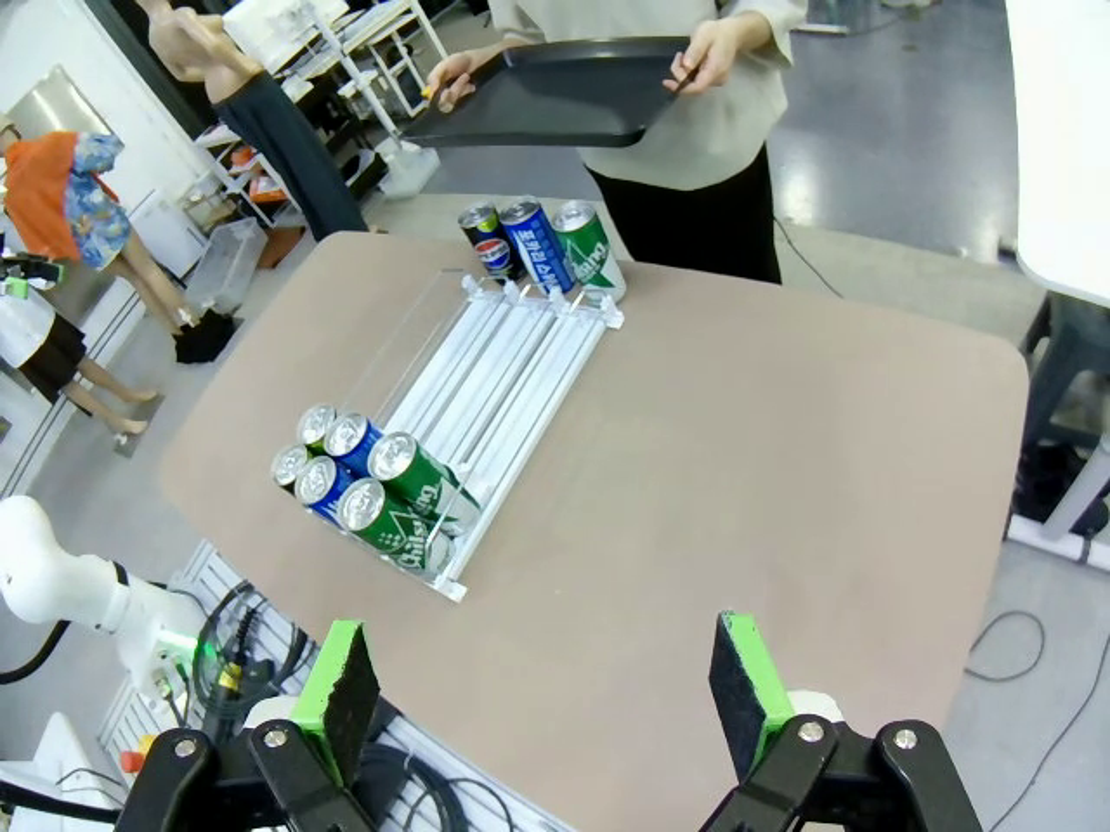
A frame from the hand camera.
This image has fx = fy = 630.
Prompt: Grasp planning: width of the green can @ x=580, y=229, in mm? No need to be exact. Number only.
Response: 52

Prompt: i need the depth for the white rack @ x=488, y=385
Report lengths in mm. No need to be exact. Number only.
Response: 760

